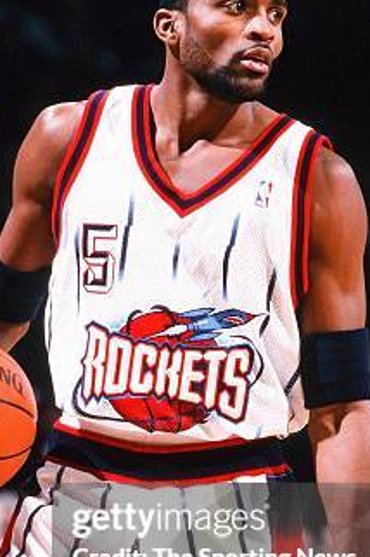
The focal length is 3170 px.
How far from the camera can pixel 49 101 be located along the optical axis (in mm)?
17271

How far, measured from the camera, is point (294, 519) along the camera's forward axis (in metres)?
6.09

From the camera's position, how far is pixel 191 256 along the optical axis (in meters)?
5.92

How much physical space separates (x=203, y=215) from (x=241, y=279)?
0.47 feet

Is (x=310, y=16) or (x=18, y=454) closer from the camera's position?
(x=18, y=454)

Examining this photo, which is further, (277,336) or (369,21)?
(369,21)

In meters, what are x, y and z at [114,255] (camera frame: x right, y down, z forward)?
(-0.13, -0.04, 5.95)

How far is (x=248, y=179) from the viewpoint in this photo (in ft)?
19.7

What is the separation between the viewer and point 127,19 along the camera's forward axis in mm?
18808

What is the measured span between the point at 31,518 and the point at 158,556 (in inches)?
10.0

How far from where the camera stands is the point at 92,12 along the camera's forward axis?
1895 centimetres

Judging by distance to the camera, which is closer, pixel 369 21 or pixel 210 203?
pixel 210 203

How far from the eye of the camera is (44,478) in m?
6.01

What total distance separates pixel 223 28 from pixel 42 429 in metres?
7.33

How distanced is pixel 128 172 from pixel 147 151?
0.07 metres

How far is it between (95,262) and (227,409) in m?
0.37

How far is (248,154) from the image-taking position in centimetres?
609

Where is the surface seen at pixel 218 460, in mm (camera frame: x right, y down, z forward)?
(63, 343, 5960)

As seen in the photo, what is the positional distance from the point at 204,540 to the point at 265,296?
476mm

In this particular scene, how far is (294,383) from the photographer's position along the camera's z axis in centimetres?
613

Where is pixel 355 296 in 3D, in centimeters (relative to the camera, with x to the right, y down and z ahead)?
(32, 3, 605)
